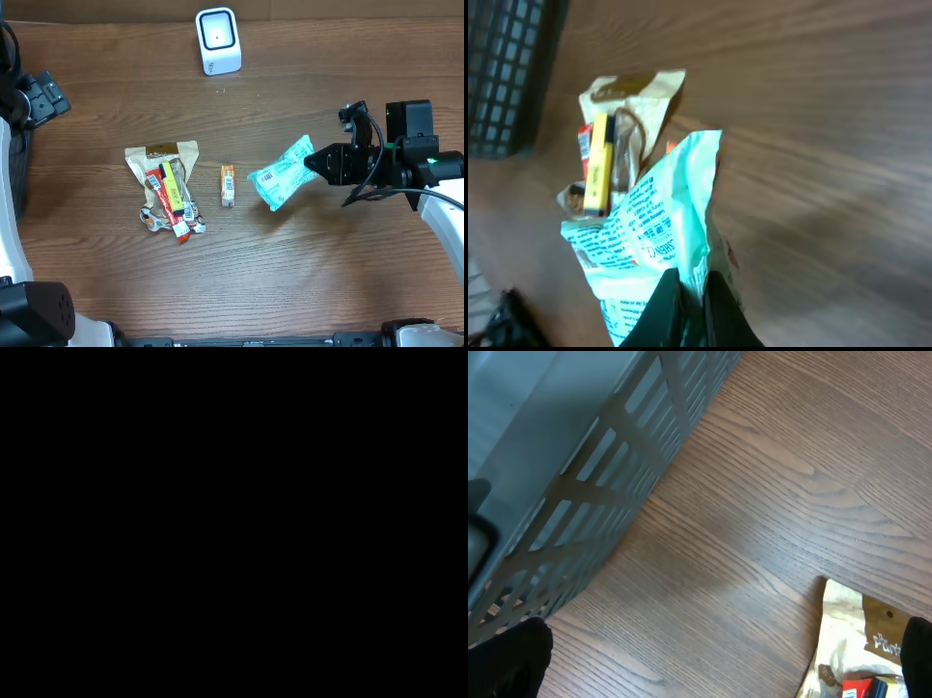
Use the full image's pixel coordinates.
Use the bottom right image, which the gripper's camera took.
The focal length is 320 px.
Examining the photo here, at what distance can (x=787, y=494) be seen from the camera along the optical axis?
0.339 meters

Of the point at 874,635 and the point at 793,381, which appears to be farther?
the point at 793,381

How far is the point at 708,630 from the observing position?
13.49 inches

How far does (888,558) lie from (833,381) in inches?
8.13

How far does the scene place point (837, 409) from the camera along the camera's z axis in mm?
337

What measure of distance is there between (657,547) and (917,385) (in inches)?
13.48

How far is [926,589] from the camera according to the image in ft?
1.077

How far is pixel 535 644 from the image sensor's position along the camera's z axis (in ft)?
0.293

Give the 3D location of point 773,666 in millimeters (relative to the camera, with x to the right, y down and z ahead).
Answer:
(80, 156, 337)

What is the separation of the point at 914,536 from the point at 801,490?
0.447ft

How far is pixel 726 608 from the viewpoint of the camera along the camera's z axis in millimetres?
341

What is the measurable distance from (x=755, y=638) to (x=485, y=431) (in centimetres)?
36.7

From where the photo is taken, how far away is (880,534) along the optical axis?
332mm

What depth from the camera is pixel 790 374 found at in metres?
0.341

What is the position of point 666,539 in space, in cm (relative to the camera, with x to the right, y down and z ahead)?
(-3.6, 1.6, 34.6)

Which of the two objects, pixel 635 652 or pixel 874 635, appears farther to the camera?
pixel 635 652

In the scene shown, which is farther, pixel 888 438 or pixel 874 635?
pixel 888 438
